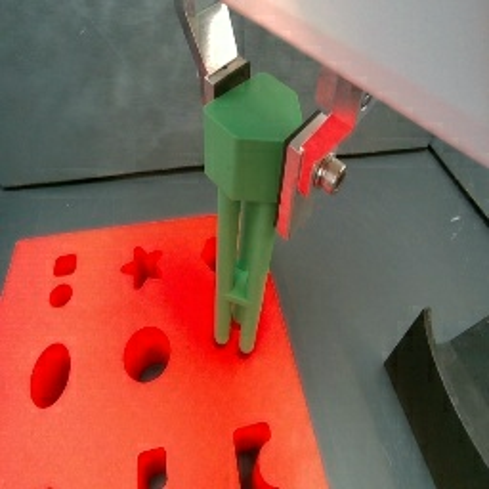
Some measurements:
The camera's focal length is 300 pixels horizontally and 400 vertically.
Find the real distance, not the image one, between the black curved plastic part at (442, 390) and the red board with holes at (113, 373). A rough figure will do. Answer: 10 inches
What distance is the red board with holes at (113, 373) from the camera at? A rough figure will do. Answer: 9 inches
